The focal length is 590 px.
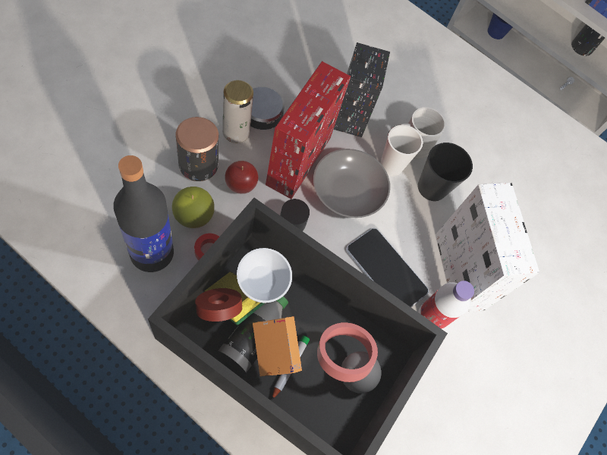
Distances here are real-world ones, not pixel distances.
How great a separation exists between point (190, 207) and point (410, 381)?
18.13 inches

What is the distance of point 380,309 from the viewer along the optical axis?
38.21 inches

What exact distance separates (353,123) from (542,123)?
439 millimetres

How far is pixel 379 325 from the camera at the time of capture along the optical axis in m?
1.026

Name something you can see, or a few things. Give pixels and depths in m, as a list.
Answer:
- bowl (351, 183): 1.145 m
- bottle (143, 218): 0.841 m

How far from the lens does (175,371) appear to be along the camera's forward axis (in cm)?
95.6

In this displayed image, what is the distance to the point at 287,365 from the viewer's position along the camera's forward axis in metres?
0.889

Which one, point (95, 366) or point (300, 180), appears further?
point (95, 366)

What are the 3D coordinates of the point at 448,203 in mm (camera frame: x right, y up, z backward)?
(288, 47, -1161)

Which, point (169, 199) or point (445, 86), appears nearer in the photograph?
point (169, 199)

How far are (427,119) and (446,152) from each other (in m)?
0.097

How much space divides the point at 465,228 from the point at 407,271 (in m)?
0.140

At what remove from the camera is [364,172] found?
1.152 meters

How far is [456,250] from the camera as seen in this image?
3.412ft

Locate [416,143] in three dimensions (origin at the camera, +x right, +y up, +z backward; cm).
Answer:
(21.5, 15.9, -111.3)

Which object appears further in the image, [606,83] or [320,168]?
[606,83]

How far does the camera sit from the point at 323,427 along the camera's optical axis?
0.949 meters

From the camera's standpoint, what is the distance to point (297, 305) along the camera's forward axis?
102.8 centimetres
